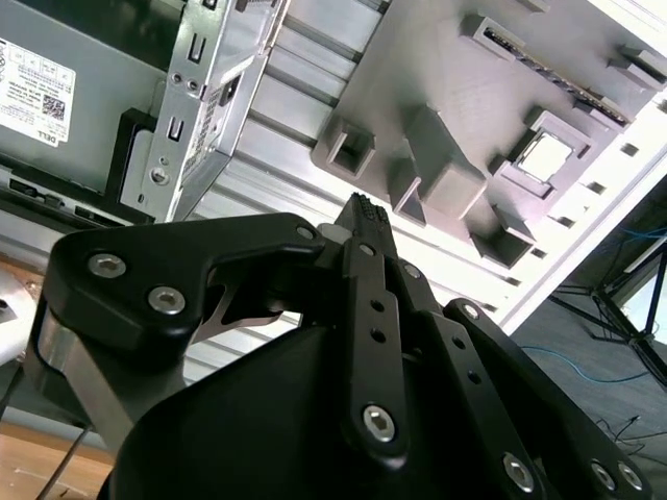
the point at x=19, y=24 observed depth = 7.1 in.
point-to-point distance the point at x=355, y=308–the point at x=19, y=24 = 8.1 in.
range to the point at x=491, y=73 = 12.7 in.
